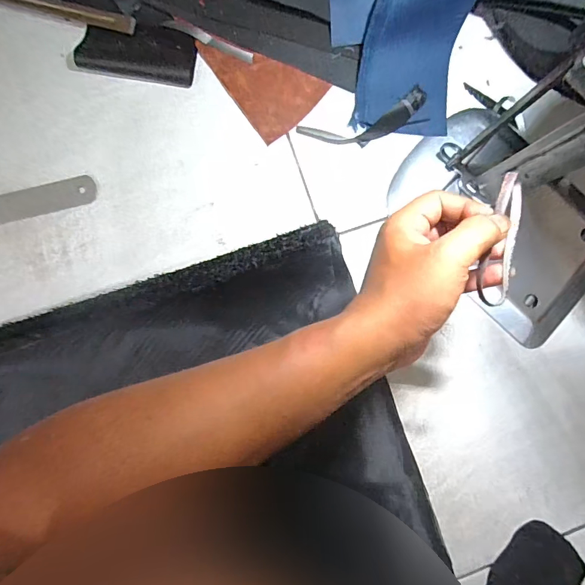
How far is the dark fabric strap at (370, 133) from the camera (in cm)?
45.1
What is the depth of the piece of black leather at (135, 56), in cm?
43.3
